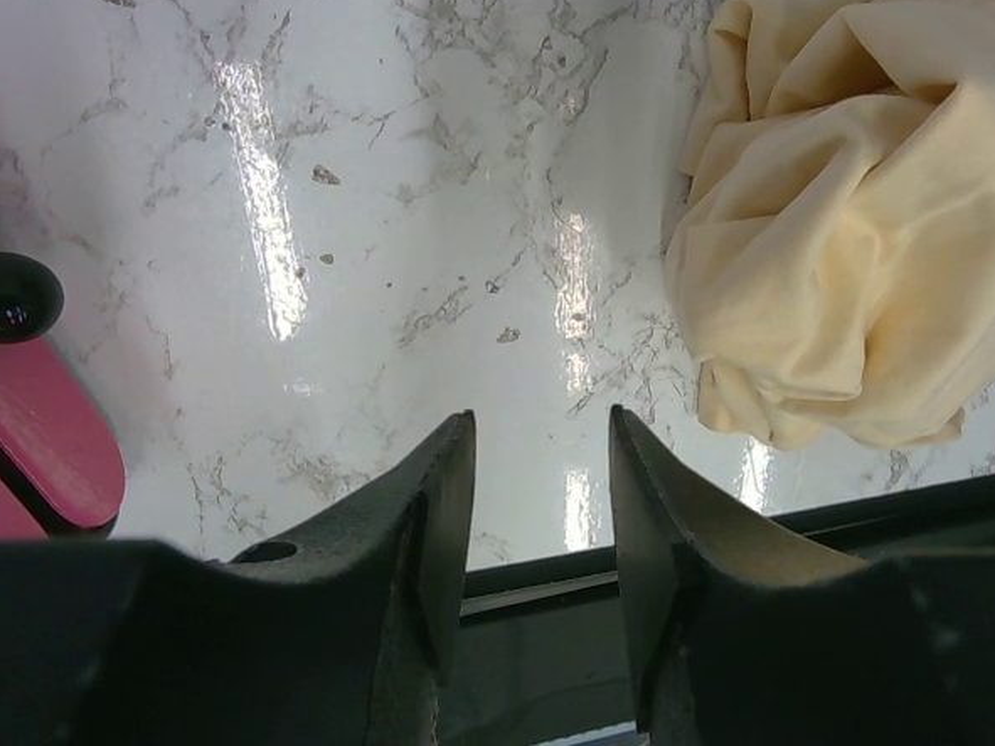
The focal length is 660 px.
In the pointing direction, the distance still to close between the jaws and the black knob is 6.9 cm.
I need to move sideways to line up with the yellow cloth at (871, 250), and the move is 10.2 cm to the right.
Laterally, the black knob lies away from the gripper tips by 16.8 cm to the left.
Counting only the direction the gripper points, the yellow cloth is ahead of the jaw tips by 7.1 cm.
